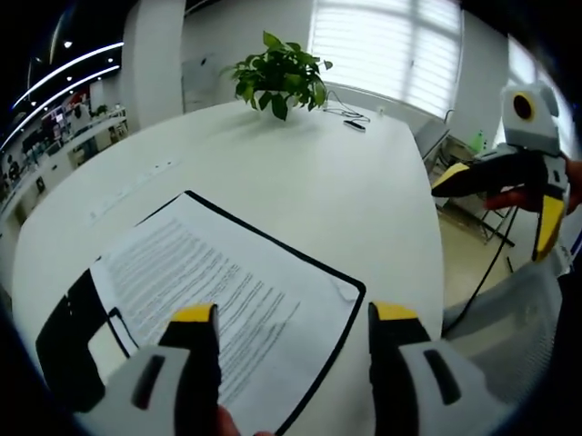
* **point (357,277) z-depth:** 21 centimeters
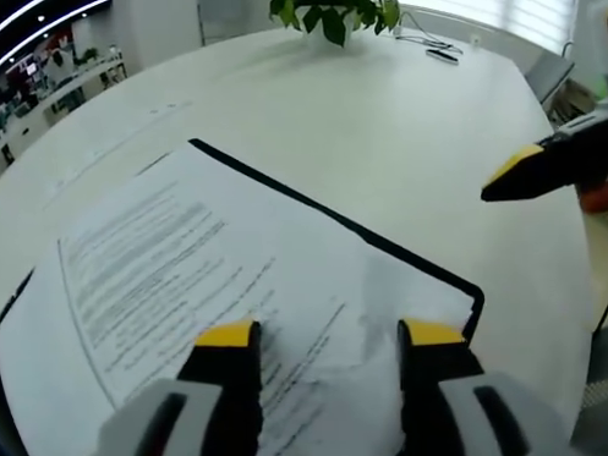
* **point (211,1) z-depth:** 207 centimeters
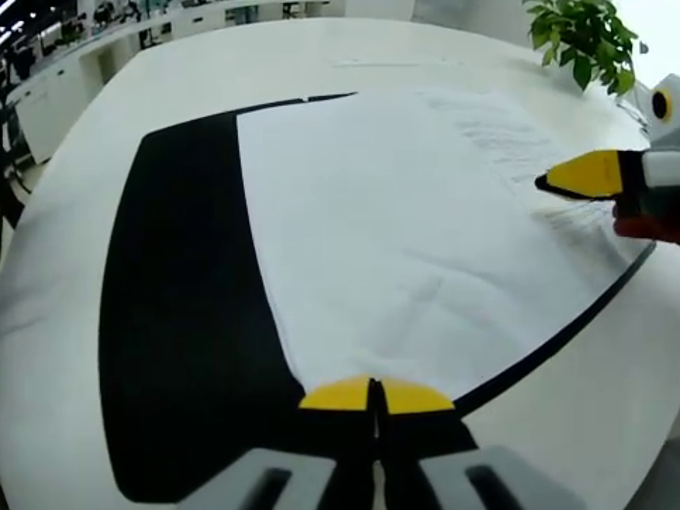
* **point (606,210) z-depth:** 20 centimeters
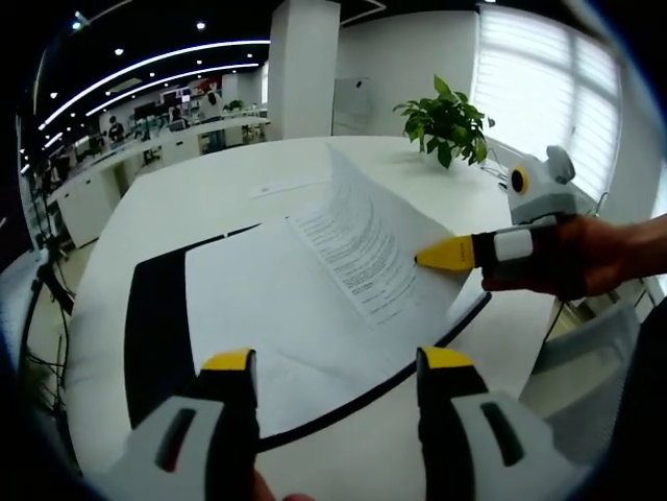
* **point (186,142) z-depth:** 158 centimeters
